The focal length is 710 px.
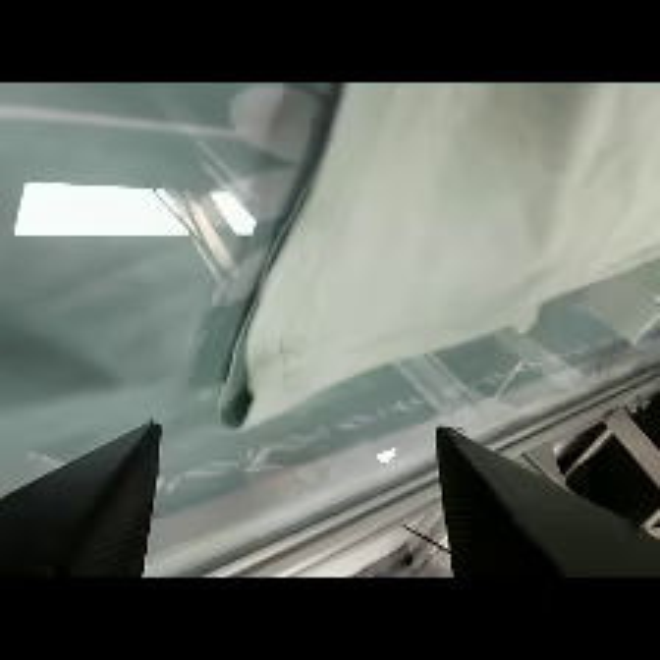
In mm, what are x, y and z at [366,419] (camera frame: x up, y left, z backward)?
(-33, -25, -296)

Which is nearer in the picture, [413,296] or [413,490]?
[413,296]

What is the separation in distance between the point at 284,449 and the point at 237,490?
2.3 centimetres

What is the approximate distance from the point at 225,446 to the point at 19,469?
0.242ft

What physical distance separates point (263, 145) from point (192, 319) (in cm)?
4.9

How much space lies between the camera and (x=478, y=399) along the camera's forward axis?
377mm

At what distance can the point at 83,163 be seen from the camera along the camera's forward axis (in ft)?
0.426

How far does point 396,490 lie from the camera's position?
1.256 feet

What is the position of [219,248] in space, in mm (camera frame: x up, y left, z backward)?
(22, 21, -168)

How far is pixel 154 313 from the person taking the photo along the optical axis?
16.9cm

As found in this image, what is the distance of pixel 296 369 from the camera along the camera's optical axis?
0.754 ft

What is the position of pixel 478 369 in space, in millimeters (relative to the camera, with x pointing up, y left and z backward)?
(-14, -83, -343)

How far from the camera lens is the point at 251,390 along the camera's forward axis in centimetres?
21.8

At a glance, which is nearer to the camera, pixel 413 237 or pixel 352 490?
pixel 413 237

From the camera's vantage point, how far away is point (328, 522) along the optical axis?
0.350m

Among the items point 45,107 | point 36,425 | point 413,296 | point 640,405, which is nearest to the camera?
point 45,107

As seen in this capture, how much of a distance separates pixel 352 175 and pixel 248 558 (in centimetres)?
19.4

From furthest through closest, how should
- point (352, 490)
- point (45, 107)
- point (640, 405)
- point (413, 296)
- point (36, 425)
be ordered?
point (640, 405) → point (352, 490) → point (413, 296) → point (36, 425) → point (45, 107)

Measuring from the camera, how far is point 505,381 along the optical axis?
0.385 meters

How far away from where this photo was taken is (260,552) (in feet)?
1.037

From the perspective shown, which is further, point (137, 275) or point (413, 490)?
point (413, 490)

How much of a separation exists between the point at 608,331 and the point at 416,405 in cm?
19.6
